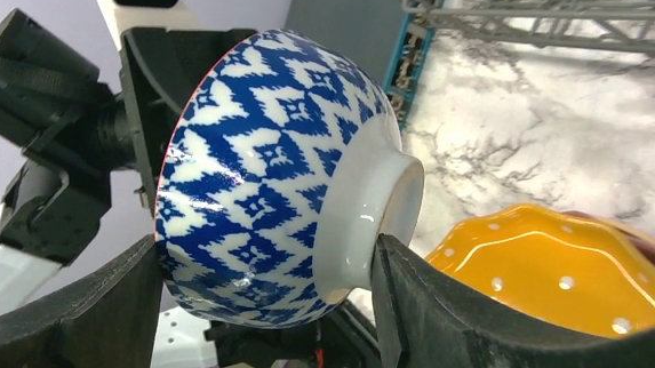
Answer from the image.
The patterned bowl near (287, 173) or the orange white-dotted scalloped plate near (565, 270): which one is farther away from the camera?
A. the orange white-dotted scalloped plate
B. the patterned bowl
A
For a two-finger grasp, how wide is the patterned bowl near (287, 173)?
A. 6.6 centimeters
B. 3.2 centimeters
C. 4.6 centimeters
A
How long does the patterned bowl near (287, 173) measure from end to end?
A. 4.7 centimeters
B. 38.4 centimeters
C. 9.4 centimeters
D. 19.0 centimeters
C
